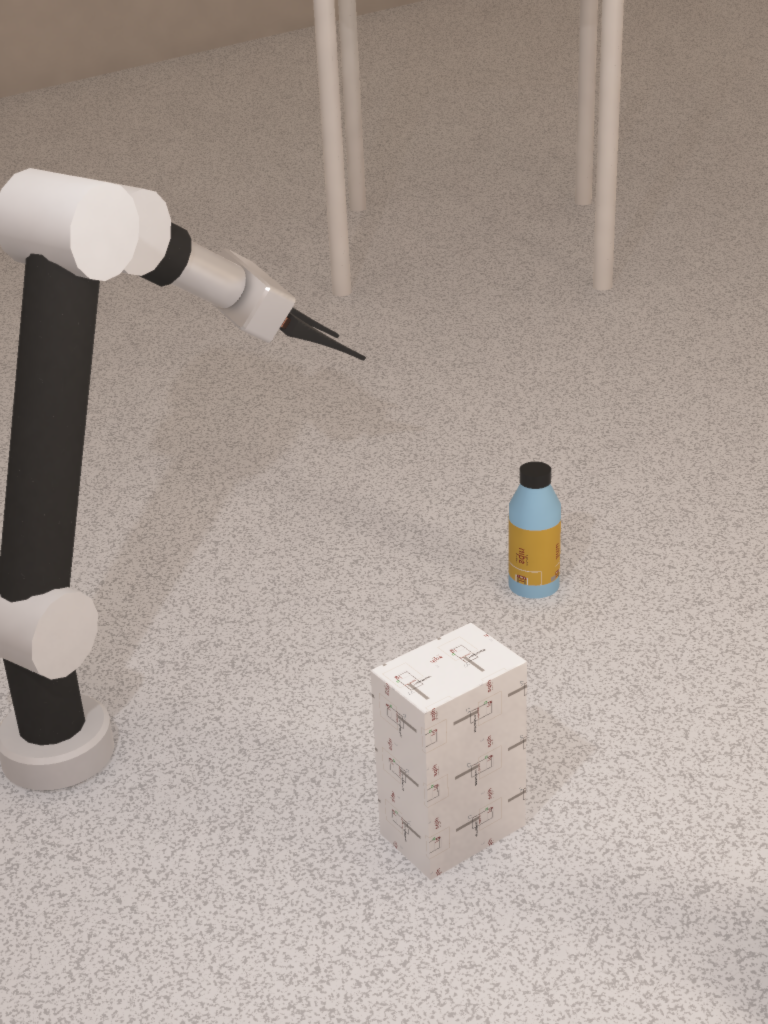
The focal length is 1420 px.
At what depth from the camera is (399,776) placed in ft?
3.435

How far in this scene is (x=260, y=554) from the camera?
57.93 inches

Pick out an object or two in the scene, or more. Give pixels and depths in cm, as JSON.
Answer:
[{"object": "bottle", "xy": [534, 534], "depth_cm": 134.3}]

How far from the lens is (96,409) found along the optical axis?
1784mm

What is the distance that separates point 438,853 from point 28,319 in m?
0.501

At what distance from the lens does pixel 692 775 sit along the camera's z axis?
1.151 metres

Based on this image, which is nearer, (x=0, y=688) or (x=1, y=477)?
(x=0, y=688)

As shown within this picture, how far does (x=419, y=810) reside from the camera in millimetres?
1039

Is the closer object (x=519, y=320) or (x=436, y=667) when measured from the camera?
(x=436, y=667)

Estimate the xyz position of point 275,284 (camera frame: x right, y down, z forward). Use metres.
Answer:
(-0.099, -0.208, 1.299)

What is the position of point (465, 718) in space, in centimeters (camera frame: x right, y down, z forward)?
(5.8, 14.7, 101.2)

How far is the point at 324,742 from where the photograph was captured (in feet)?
3.960

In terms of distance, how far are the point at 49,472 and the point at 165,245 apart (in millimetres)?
245

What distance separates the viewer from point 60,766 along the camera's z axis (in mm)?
1154

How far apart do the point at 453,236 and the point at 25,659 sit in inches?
53.42

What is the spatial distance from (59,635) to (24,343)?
8.98 inches

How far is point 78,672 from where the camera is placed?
1308 millimetres

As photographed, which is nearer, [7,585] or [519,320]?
[7,585]
